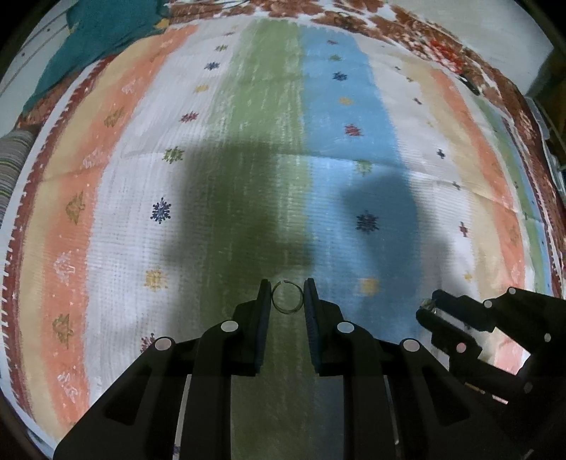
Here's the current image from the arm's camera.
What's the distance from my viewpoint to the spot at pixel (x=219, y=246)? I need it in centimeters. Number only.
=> 16.7
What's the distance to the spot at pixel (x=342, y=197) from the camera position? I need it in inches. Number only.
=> 7.7
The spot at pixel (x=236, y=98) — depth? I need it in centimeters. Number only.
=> 21.5
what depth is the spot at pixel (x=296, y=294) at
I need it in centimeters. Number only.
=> 13.4
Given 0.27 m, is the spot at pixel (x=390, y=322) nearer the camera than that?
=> Yes.
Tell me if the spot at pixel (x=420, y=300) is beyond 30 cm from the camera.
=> No.
